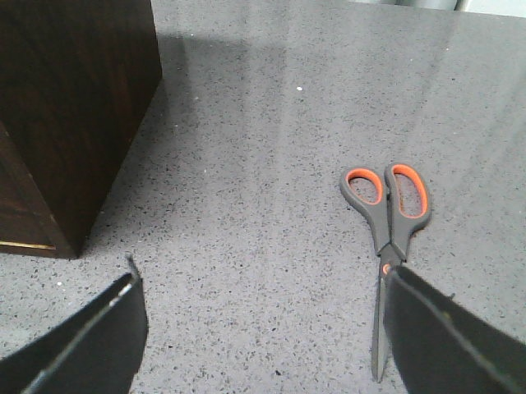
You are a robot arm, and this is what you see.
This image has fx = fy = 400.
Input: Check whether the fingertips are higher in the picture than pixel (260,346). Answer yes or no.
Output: Yes
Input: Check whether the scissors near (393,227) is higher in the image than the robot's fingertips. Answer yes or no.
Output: Yes
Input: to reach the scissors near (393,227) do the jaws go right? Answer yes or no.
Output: Yes
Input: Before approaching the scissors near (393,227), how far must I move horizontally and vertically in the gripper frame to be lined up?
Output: Right: 10.6 centimeters, down: 7.5 centimeters
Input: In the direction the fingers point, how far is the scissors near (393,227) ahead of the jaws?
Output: Around 19.8 centimeters
